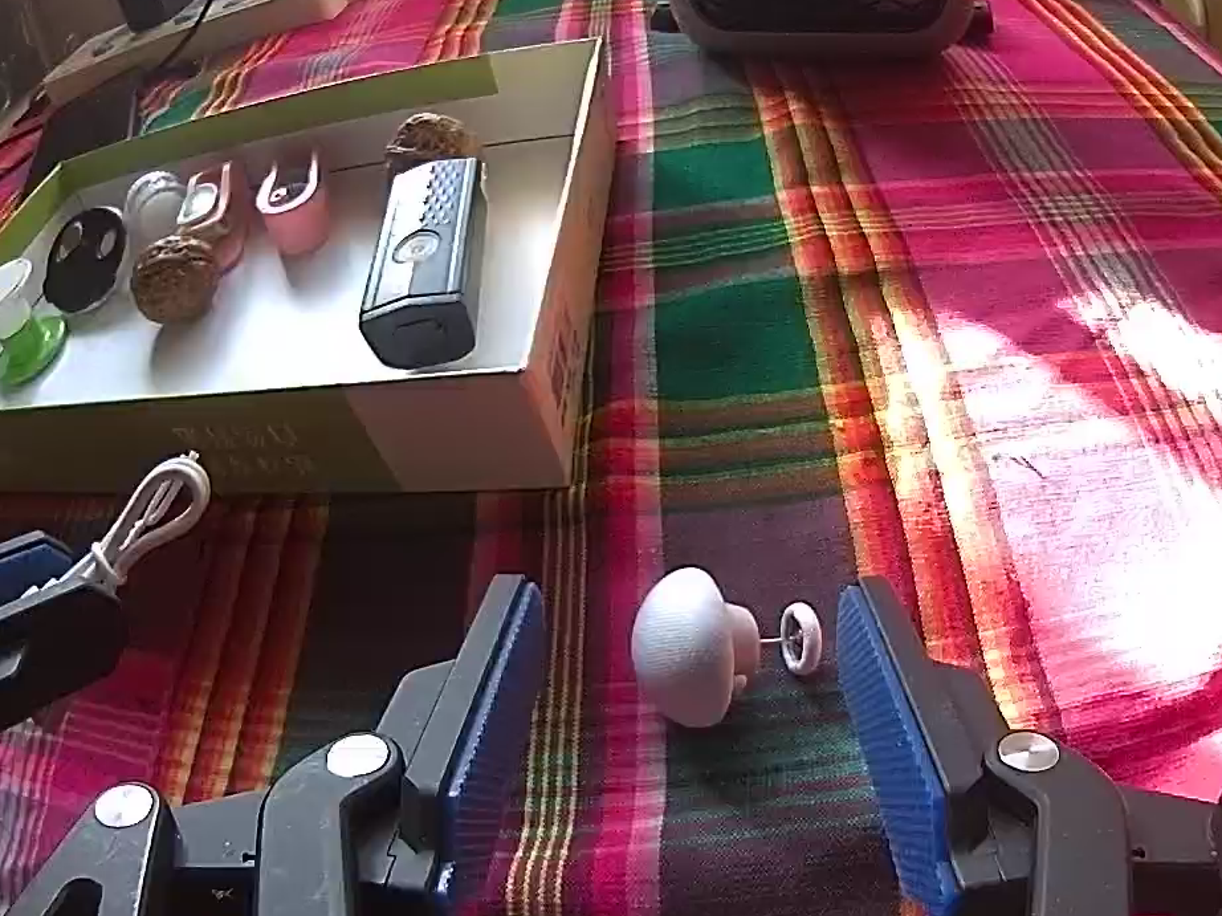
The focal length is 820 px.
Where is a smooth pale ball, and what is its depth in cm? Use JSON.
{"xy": [692, 642], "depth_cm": 11.8}
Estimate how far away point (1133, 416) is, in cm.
16.3
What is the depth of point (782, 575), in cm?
14.9
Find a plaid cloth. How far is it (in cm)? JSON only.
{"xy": [1031, 332], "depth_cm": 18.3}
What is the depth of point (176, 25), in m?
0.411
